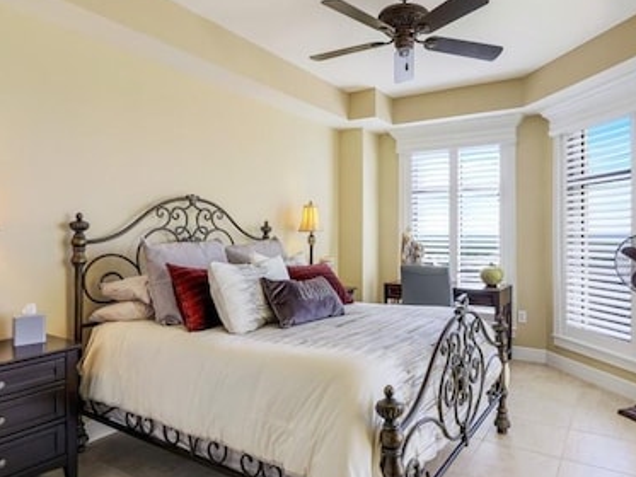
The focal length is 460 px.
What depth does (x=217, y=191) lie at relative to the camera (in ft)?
12.5

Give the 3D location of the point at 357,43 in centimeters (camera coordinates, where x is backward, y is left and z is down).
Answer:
(-353, -32, -151)

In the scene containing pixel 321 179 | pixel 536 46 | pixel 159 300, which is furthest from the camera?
pixel 321 179

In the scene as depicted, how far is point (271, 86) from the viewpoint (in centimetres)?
384

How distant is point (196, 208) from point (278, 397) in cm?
209

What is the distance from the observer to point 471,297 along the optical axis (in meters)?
4.47

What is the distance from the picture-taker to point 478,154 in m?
4.82

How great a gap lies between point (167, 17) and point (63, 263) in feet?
5.42

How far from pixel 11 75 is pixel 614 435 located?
4182 mm

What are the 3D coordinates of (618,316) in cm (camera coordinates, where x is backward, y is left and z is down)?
(-360, -250, 64)

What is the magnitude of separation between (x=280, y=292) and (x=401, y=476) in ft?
4.33

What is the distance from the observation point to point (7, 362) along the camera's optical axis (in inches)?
89.1

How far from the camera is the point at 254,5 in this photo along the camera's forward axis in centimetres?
305

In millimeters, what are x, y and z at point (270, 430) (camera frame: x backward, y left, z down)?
(-1909, 179, 772)

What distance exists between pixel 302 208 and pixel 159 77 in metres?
1.82

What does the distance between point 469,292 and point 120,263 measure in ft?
10.0

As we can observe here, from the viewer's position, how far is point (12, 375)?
230 cm

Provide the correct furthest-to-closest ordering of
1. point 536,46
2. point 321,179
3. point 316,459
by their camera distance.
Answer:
point 321,179 → point 536,46 → point 316,459

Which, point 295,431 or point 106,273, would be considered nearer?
point 295,431

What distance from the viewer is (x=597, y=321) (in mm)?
3811

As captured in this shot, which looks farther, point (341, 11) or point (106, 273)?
point (106, 273)

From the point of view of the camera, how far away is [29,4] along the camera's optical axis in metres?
2.63

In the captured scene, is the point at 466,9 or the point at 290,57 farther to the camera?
the point at 290,57
